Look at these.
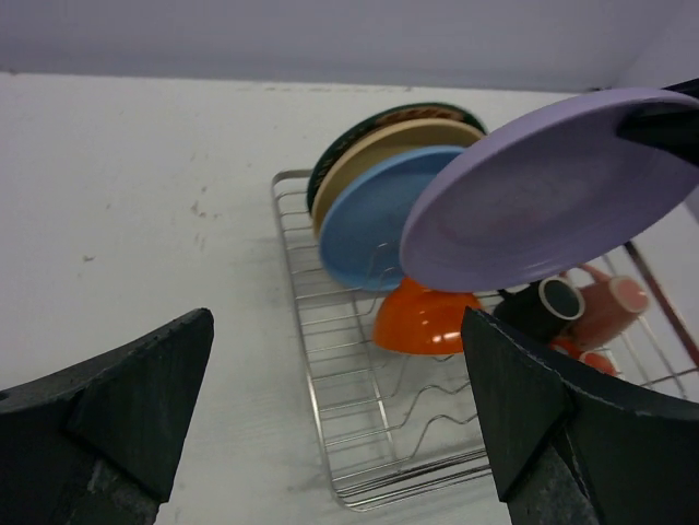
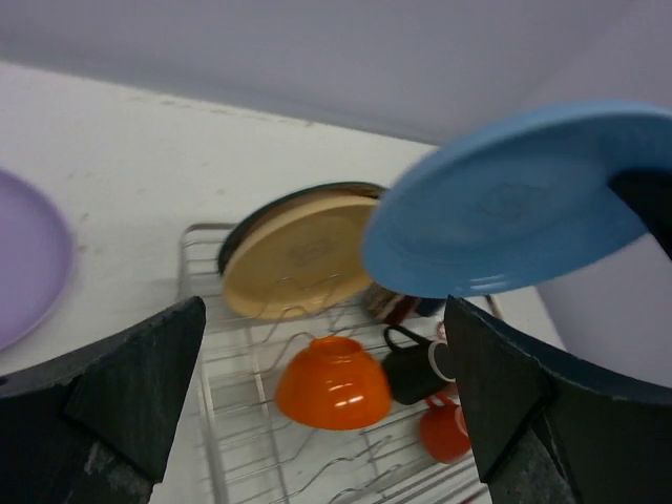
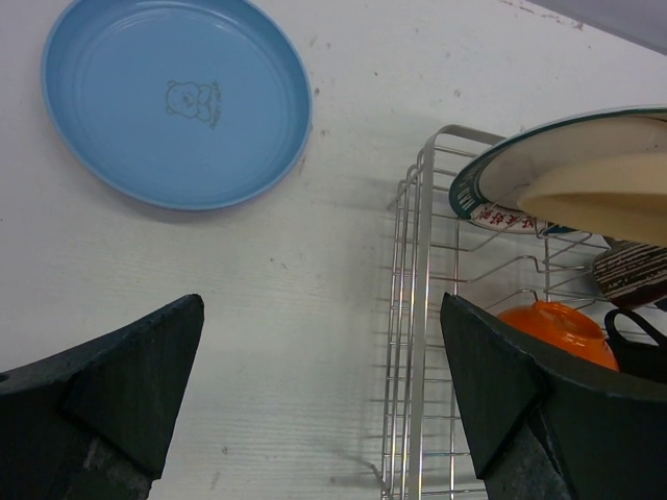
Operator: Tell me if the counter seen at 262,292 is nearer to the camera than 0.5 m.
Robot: yes
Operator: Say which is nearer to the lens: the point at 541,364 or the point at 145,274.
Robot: point at 541,364
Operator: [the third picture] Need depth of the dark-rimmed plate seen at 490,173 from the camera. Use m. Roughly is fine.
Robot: 0.31
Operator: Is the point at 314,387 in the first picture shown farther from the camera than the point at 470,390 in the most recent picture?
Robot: yes
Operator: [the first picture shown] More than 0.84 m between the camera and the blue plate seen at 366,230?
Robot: no
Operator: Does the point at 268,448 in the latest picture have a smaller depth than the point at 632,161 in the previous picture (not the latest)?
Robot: no
